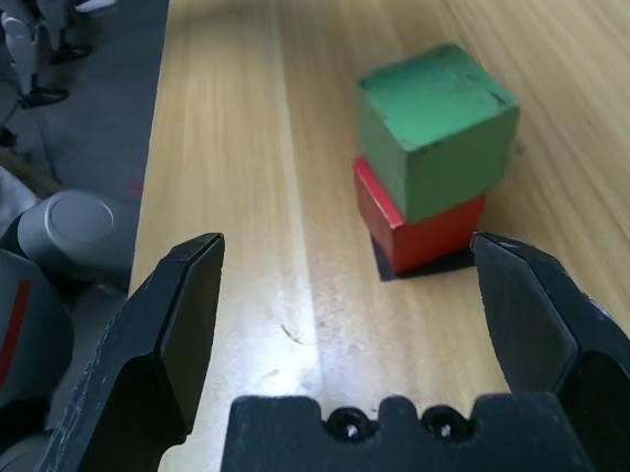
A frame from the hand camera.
The surface at [201, 226] has a depth from the camera of 8.9 in.
Depth-wise, of the surface at [434, 379] and the surface at [603, 394], the nearer is the surface at [603, 394].
The surface at [158, 435] and the surface at [479, 324] are 5.2 in apart.
From the lens, the surface at [402, 458] is about 2.2 in away.
How much farther the surface at [479, 324] is than the surface at [158, 435] from the camera: 3.5 in.
In camera coordinates, the surface at [463, 12] has a depth of 11.6 in.
Measured in 3D, the distance from the surface at [463, 12] to the surface at [402, 458] is 12.3 in.
